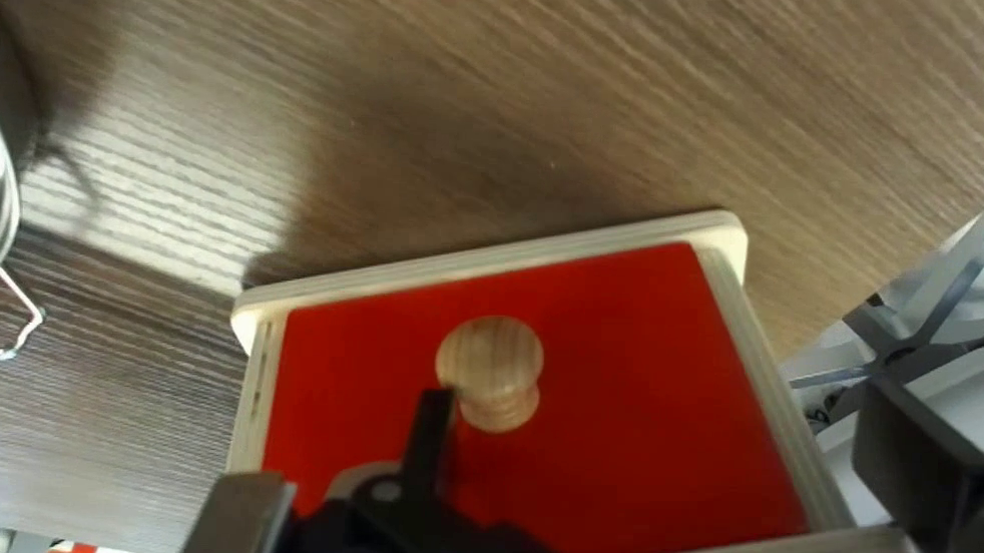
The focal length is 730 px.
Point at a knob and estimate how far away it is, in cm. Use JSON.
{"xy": [489, 366], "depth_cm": 16.1}
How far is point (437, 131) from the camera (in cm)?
18.8
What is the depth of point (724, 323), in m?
0.183
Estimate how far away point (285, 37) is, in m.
0.169
